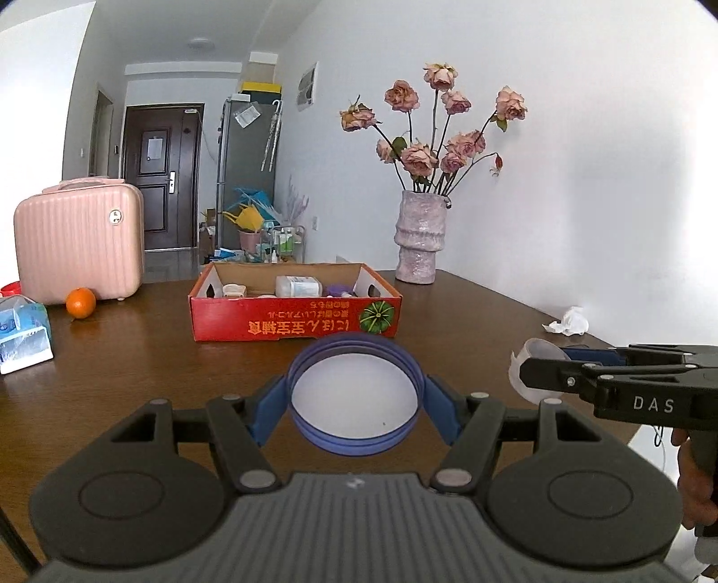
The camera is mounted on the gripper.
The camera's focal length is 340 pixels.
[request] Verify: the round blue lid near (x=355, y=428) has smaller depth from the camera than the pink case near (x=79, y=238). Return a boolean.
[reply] True
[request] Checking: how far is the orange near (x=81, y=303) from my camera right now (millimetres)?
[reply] 458 millimetres.
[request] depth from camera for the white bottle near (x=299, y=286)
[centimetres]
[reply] 64.4 centimetres.
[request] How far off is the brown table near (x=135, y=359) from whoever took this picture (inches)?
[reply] 15.4 inches.
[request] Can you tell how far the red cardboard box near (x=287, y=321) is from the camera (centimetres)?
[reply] 49.6 centimetres.
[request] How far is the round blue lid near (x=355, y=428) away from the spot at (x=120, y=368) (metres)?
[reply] 0.395 metres.
